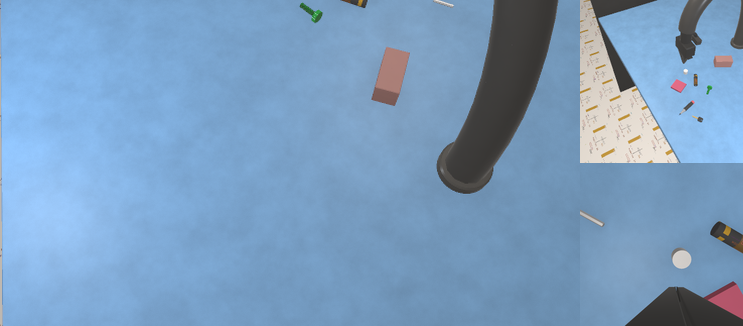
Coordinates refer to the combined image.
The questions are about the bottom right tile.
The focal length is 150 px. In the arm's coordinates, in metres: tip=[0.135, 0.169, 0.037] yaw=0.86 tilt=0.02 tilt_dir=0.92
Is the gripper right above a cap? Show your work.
Cap: pixel (680, 258)
Where the gripper would land: (670, 265)
Gap right in the picture ≈ 0.011 m
Gap up in the picture ≈ 0.013 m
Picture right, in the arm's axes = (cos(yaw), sin(yaw)) = (cos(0.86), sin(0.86)) = (0.652, 0.758)
Picture up, in the arm's axes = (-sin(yaw), cos(yaw)) = (-0.758, 0.652)
Move = gap right · picture right + gap up · picture up = 0.011 · (0.652, 0.758) + 0.013 · (-0.758, 0.652) = (-0.003, 0.017) m
Target = tip + move = (0.135, 0.169) + (-0.003, 0.017) = (0.132, 0.186) m
Distance to move = √((-0.003)² + 0.017²) = 0.017 m
Lined up (within 0.02 m)? 0.017 < 0.02, so yes
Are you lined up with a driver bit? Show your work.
Driver bit: pixel (588, 216)
Where the gripper would land: (670, 265)
Gap right in the picture ≈ -0.097 m
Gap up in the picture ≈ 0.062 m
Picture right, in the arm's axes = (cos(yaw), sin(yaw)) = (cos(0.86), sin(0.86)) = (0.652, 0.758)
Picture up, in the arm's axes = (-sin(yaw), cos(yaw)) = (-0.758, 0.652)
Move = gap right · picture right + gap up · picture up = -0.097 · (0.652, 0.758) + 0.062 · (-0.758, 0.652) = (-0.110, -0.033) m
Target = tip + move = (0.135, 0.169) + (-0.110, -0.033) = (0.025, 0.136) m
Distance to move = √((-0.110)² + (-0.033)²) = 0.115 m
Lined up (within 0.02 m)? 0.115 ≥ 0.02, so no
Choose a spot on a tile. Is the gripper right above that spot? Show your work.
Tile: pixel (732, 301)
Where the gripper would land: (670, 265)
Gap right in the picture ≈ 0.078 m
Gap up in the picture ≈ -0.046 m
Picture right, in the arm's axes = (cos(yaw), sin(yaw)) = (cos(0.86), sin(0.86)) = (0.652, 0.758)
Picture up, in the arm's axes = (-sin(yaw), cos(yaw)) = (-0.758, 0.652)
Move = gap right · picture right + gap up · picture up = 0.078 · (0.652, 0.758) + (-0.046) · (-0.758, 0.652) = (0.086, 0.029) m
Target = tip + move = (0.135, 0.169) + (0.086, 0.029) = (0.221, 0.198) m
Distance to move = √(0.086² + 0.029²) = 0.091 m
Lined up (within 0.02 m)? 0.091 ≥ 0.02, so no
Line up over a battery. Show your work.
Battery: pixel (738, 241)
Where the gripper would land: (670, 265)
Gap right in the picture ≈ 0.075 m
Gap up in the picture ≈ 0.032 m
Picture right, in the arm's axes = (cos(yaw), sin(yaw)) = (cos(0.86), sin(0.86)) = (0.652, 0.758)
Picture up, in the arm's axes = (-sin(yaw), cos(yaw)) = (-0.758, 0.652)
Move = gap right · picture right + gap up · picture up = 0.075 · (0.652, 0.758) + 0.032 · (-0.758, 0.652) = (0.025, 0.078) m
Target = tip + move = (0.135, 0.169) + (0.025, 0.078) = (0.160, 0.247) m
Distance to move = √(0.025² + 0.078²) = 0.082 m
Lined up already (within 0.02 m)? 0.082 ≥ 0.02, so no
